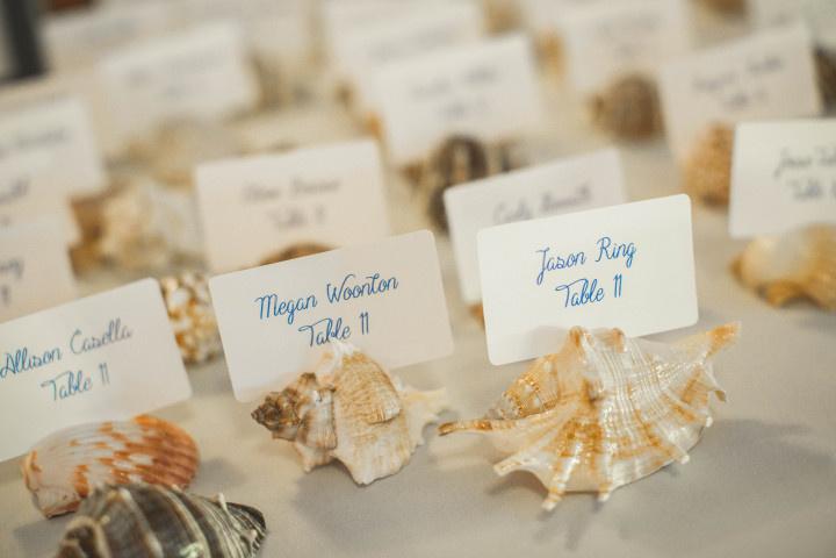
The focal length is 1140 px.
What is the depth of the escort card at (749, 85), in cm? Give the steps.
Opposite edges: (663, 115), (815, 65)
Physical span ≈ 8.6 cm
Span in pixels = √((815 − 663)² + (115 − 65)²) = 160 px
Distance from the camera = focal length × physical span ÷ span in pixels = 1140 × 8.6 ÷ 160 = 61.3 cm
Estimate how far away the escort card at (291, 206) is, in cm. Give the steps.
Opposite edges: (199, 220), (386, 189)
Physical span ≈ 9.2 cm
Span in pixels = √((386 − 199)² + (220 − 189)²) = 190 px
Distance from the camera = focal length × physical span ÷ span in pixels = 1140 × 9.2 ÷ 190 = 55.2 cm
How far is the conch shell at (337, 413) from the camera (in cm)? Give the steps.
Opposite edges: (278, 389), (400, 469)
Physical span ≈ 5.4 cm
Span in pixels = √((400 − 278)² + (469 − 389)²) = 146 px
Distance from the camera = focal length × physical span ÷ span in pixels = 1140 × 5.4 ÷ 146 = 42.2 cm
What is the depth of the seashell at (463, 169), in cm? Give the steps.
Opposite edges: (429, 221), (510, 144)
Physical span ≈ 6.0 cm
Span in pixels = √((510 − 429)² + (221 − 144)²) = 112 px
Distance from the camera = focal length × physical span ÷ span in pixels = 1140 × 6.0 ÷ 112 = 61.1 cm
